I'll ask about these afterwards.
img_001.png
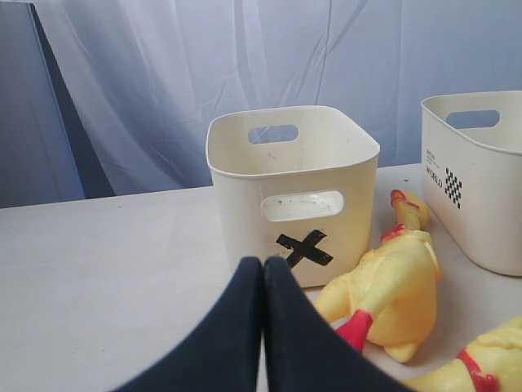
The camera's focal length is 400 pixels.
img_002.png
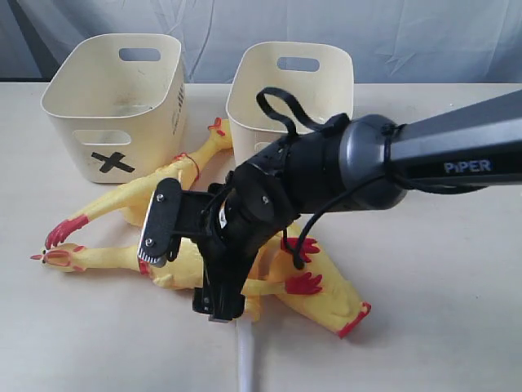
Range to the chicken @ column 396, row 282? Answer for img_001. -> 0.328m.
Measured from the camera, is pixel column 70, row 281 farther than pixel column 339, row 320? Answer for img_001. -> Yes.
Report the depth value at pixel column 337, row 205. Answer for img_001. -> 0.410m.
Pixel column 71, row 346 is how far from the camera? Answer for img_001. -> 0.402m.
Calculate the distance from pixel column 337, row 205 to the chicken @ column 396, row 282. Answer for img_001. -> 0.104m.
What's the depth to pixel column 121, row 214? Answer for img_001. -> 0.654m.
